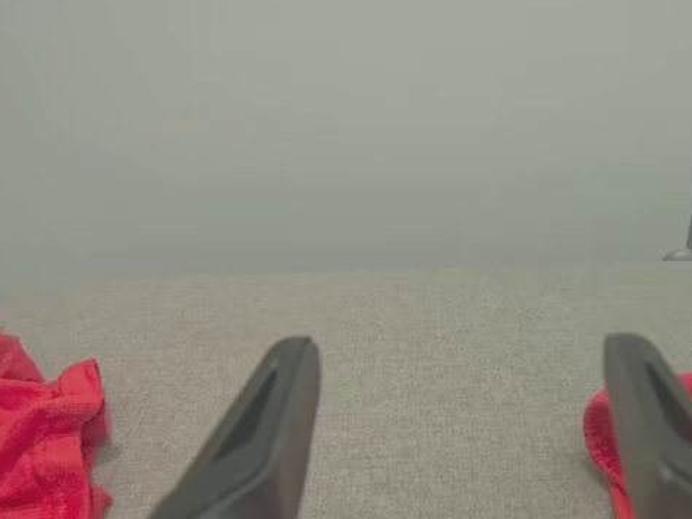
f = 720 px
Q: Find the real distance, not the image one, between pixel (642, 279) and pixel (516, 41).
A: 32.7 cm.
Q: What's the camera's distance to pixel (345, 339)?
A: 39.6 cm.
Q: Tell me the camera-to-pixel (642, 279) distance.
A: 43.6 cm.
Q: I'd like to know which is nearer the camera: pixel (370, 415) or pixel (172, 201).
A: Pixel (370, 415).
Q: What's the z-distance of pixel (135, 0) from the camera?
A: 69.6 cm.
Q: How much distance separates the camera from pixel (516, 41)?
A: 67.8 cm.
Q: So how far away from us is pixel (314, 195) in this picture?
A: 76.4 cm.
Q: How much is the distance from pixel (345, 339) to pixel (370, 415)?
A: 7.5 cm.
